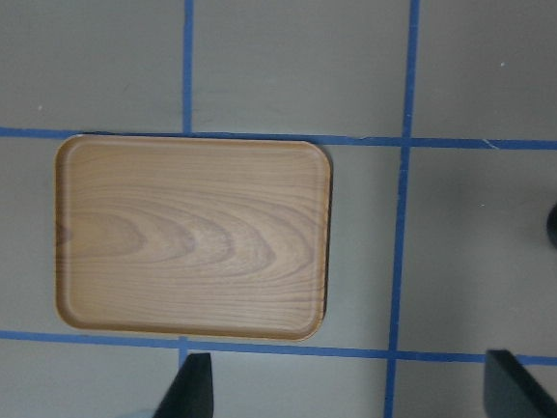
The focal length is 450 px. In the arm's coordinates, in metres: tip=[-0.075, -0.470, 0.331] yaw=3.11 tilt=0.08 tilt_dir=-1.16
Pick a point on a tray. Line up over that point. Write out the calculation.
Tray: at (188, 235)
Where the gripper would land: (334, 240)
Gap right in the image ≈ -0.167 m
Gap up in the image ≈ 0.009 m
Image right, in the arm's axes = (cos(yaw), sin(yaw)) = (cos(3.11), sin(3.11)) = (-1.000, 0.032)
Image up, in the arm's axes = (-sin(yaw), cos(yaw)) = (-0.032, -1.000)
Move = gap right × image right + gap up × image up = -0.167 × (-1.000, 0.032) + 0.009 × (-0.032, -1.000) = (0.167, -0.014) m
Target = tip + move = (-0.075, -0.470) + (0.167, -0.014) = (0.092, -0.484) m
Distance to move = √(0.167² + (-0.014)²) = 0.168 m
Lined up to begin with (within 0.02 m)? 0.168 ≥ 0.02, so no
